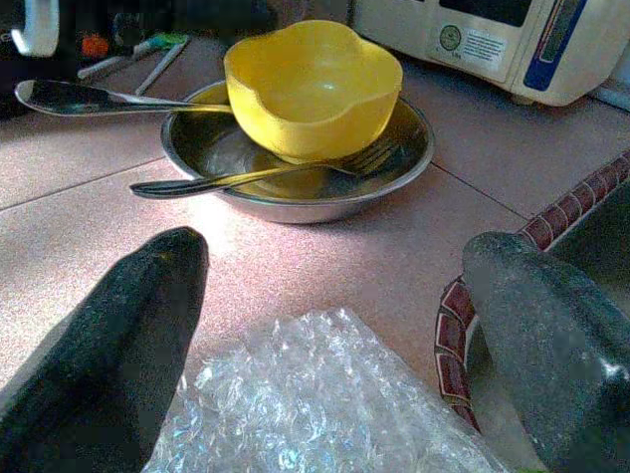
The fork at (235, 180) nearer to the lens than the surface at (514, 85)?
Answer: Yes.
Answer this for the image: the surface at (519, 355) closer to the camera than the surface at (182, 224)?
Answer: Yes.
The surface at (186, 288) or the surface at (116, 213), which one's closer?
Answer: The surface at (186, 288).
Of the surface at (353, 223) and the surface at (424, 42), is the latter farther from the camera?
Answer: Yes.
